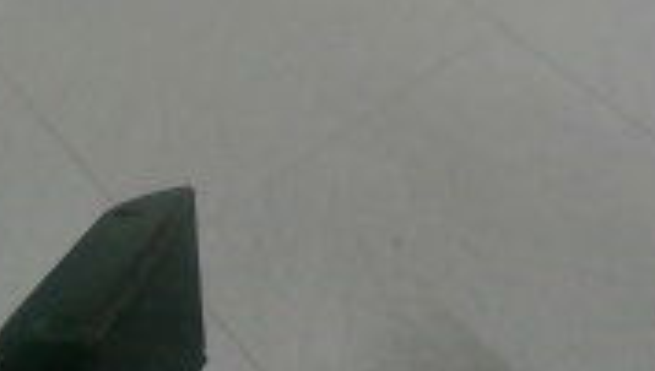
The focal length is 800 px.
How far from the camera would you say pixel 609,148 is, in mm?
Roughly 160 millimeters.
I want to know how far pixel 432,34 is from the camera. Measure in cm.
17.9 centimeters.
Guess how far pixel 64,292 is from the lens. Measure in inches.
Somewhere near 3.0 inches.
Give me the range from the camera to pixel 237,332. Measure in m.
Somewhere near 0.135 meters.
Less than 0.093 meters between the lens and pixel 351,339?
no
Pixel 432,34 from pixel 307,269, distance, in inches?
Straight line: 2.6 inches.
